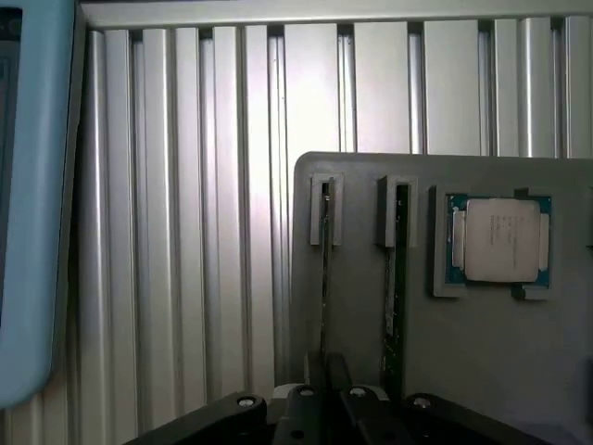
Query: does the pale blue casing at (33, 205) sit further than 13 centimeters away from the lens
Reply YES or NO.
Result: YES
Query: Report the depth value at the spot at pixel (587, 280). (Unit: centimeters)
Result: Roughly 19.6 centimeters.
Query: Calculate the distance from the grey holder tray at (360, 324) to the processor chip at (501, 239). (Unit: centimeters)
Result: They're about 8.5 centimeters apart.
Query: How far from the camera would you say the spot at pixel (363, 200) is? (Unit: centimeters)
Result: 19.8 centimeters or so.
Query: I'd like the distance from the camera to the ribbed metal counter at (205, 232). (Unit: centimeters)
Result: 21.0 centimeters, roughly.
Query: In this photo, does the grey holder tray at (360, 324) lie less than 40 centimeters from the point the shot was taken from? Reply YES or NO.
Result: YES
